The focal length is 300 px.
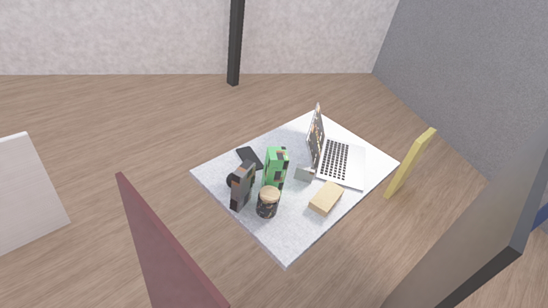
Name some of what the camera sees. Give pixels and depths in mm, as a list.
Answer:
- box (275,167): 1063 mm
- laptop (334,156): 1408 mm
- jar (268,201): 1036 mm

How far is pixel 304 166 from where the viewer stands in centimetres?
124.5

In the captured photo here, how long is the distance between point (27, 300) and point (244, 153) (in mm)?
1443

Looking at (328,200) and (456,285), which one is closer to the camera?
(456,285)

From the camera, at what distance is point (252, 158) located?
1321 mm

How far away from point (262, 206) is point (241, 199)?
0.08 m

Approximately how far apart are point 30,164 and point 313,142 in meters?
1.48

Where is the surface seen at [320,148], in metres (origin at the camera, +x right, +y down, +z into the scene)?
(0.217, -0.024, 1.398)

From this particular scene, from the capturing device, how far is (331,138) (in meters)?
1.51

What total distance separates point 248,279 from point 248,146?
95.2 cm

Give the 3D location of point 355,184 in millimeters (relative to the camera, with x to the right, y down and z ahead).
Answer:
(347, 129, 1290)

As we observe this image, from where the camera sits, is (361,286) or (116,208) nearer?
(361,286)

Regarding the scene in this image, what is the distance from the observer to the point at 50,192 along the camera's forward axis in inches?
69.16

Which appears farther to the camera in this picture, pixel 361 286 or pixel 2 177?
pixel 361 286

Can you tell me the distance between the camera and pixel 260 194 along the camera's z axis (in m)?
1.05

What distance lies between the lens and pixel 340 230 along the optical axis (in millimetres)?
2259

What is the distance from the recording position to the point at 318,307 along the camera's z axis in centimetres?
180.6

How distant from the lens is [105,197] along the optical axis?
85.27 inches
